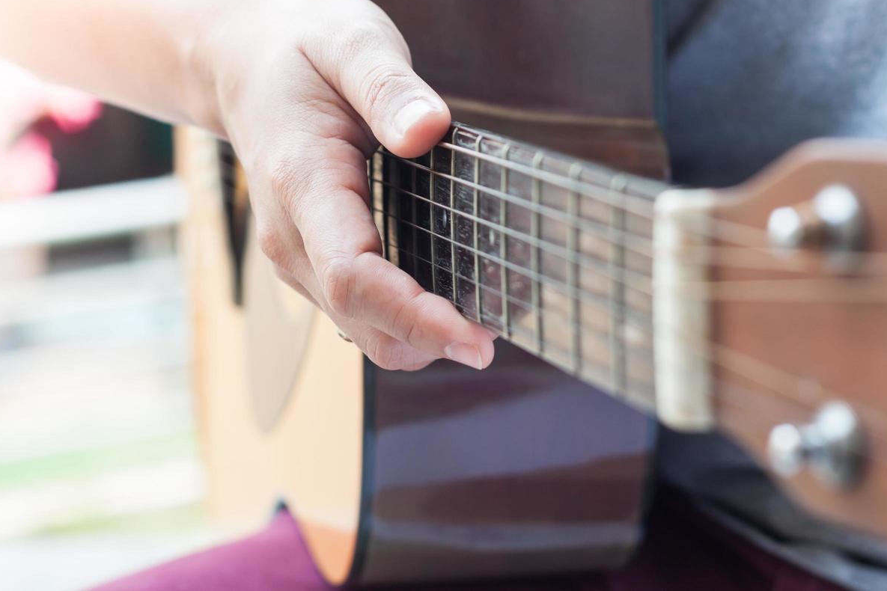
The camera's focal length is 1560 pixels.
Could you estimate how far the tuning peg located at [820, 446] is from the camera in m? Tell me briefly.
Somewhere near 0.328 meters.
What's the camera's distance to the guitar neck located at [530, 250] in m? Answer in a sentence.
The guitar neck located at [530, 250] sits about 0.396 meters away.
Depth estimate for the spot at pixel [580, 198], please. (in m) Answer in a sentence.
The spot at pixel [580, 198] sits about 0.372 meters away.
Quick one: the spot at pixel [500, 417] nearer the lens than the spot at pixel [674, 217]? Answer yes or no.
no
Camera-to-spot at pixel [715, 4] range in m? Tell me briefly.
Depth: 0.580 meters.
